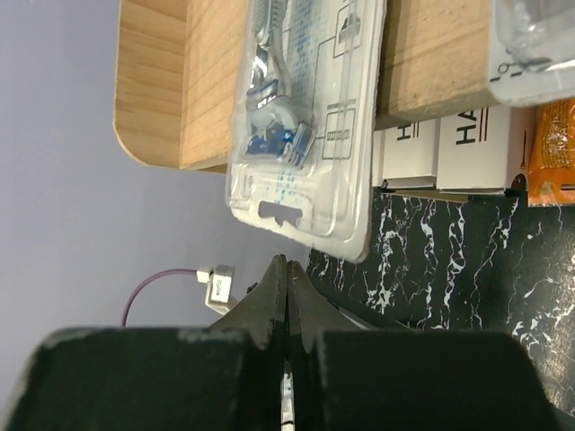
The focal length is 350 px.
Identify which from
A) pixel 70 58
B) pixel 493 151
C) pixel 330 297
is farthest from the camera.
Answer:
pixel 330 297

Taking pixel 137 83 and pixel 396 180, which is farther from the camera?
pixel 396 180

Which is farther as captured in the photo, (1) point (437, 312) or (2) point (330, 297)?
(2) point (330, 297)

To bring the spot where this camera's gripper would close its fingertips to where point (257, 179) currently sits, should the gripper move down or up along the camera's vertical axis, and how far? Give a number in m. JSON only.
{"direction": "up", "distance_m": 0.038}

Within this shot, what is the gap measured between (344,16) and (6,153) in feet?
2.256

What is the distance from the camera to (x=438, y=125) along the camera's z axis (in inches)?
11.40

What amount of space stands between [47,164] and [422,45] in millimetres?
704

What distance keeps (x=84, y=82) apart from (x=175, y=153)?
456mm

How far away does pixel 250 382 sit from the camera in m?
0.047

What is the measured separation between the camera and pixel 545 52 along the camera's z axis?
0.213 ft

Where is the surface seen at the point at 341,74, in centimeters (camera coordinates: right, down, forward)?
(1.6, -4.7, 11.3)

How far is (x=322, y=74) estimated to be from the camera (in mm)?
122

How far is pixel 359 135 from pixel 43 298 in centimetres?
75.1

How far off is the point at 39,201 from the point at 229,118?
0.588 meters

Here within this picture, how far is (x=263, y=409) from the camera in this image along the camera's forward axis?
2.44 inches

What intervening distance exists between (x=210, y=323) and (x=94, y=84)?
557 mm

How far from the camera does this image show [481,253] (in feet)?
1.657

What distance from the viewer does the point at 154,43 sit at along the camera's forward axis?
0.940ft

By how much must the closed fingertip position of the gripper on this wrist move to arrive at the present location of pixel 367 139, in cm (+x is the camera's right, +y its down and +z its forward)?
(2.4, -4.3, -4.5)

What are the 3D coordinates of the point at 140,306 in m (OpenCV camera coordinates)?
(-0.321, 0.186, 0.747)

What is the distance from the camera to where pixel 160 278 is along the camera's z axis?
2.481 feet

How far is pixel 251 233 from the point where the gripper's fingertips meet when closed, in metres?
0.697

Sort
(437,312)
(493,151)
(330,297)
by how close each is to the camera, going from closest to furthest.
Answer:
(493,151), (437,312), (330,297)

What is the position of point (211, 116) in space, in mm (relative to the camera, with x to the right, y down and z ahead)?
(-53, -69, 234)

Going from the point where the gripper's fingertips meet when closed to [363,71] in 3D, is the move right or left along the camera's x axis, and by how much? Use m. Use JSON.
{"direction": "right", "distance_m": 0.023}

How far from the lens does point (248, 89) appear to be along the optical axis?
155 millimetres

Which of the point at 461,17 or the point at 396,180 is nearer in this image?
the point at 461,17
